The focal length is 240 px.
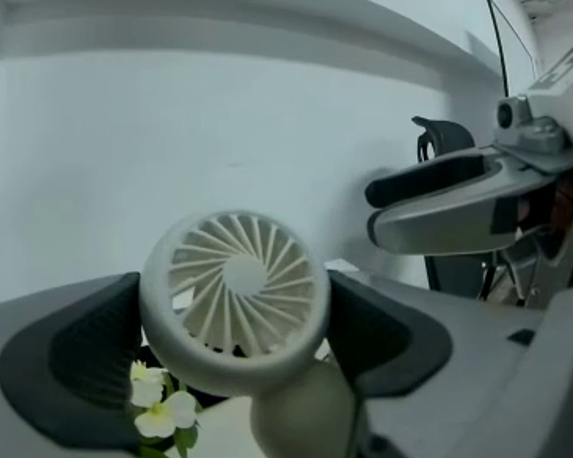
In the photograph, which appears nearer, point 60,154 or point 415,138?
point 60,154

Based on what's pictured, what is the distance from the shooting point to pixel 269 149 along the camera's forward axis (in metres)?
0.592

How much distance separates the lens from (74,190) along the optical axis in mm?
385

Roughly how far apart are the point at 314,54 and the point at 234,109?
31.5 cm

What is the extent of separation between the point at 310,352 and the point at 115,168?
52.1 cm

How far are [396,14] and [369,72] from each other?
0.216 meters

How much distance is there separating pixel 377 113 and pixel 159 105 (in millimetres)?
714

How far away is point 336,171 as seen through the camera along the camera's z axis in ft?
2.387

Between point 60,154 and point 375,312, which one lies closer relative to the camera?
point 375,312

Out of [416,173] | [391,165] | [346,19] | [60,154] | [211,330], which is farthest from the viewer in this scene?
[391,165]

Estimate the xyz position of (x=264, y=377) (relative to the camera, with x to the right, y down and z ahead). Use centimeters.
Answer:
(-0.6, 5.5, 8.7)

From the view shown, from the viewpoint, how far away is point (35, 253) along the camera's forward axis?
375 millimetres

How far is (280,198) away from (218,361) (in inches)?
22.98

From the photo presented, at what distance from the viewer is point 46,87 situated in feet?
0.911

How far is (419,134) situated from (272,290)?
3.552 ft

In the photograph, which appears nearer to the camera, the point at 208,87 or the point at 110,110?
the point at 110,110

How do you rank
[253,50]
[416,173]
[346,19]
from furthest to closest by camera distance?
[346,19] → [253,50] → [416,173]

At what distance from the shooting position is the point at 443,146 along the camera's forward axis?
1.765 feet

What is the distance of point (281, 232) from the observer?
0.112m

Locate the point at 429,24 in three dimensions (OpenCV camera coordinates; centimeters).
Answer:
(54.3, -64.8, 58.4)

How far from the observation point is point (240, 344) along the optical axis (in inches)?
3.44

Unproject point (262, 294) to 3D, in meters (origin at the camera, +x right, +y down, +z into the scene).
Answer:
(-0.009, 0.027, 0.101)

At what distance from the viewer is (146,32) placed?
34.3cm
